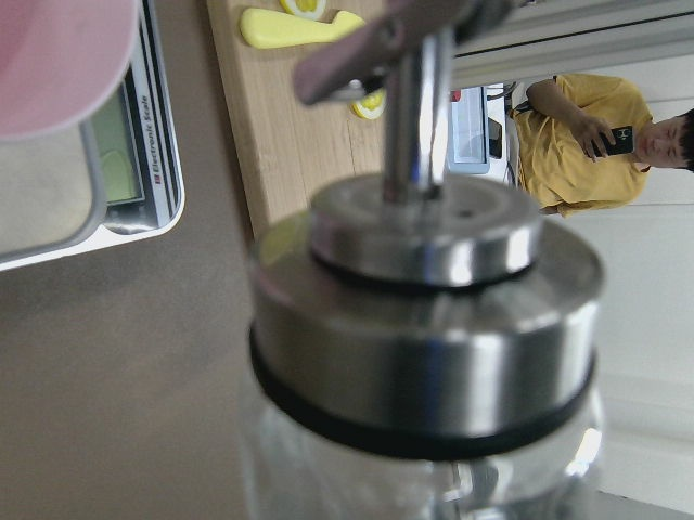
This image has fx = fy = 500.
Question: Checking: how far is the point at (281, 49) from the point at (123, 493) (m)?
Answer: 0.272m

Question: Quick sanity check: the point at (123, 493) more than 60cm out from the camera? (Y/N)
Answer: N

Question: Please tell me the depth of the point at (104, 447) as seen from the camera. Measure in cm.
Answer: 24.7cm

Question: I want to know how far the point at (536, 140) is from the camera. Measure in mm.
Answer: 1731mm

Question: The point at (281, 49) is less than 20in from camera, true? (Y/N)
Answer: Y

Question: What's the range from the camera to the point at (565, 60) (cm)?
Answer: 45.0cm

